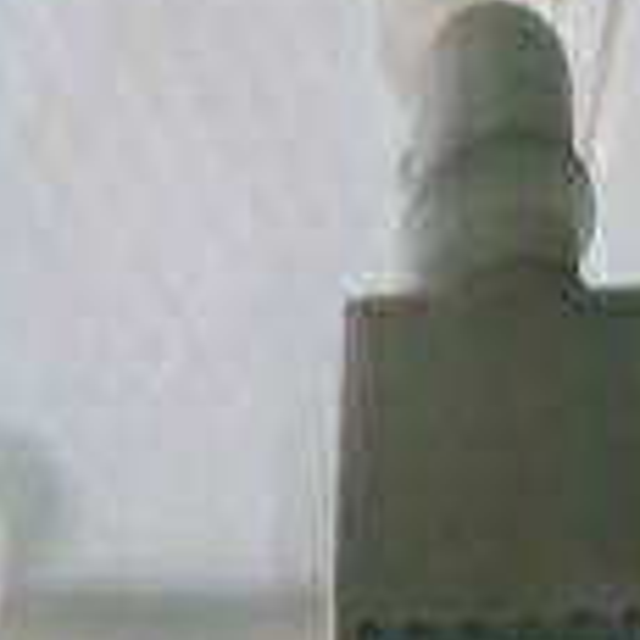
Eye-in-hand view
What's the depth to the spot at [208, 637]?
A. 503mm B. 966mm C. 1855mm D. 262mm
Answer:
D
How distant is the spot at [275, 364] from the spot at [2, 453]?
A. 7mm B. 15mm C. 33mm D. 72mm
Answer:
D
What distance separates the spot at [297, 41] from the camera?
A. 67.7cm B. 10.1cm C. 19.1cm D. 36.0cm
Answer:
C
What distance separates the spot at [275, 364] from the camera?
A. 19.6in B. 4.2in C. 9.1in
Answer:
C
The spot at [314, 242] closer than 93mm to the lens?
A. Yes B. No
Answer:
B
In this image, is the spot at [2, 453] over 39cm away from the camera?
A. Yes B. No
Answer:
B
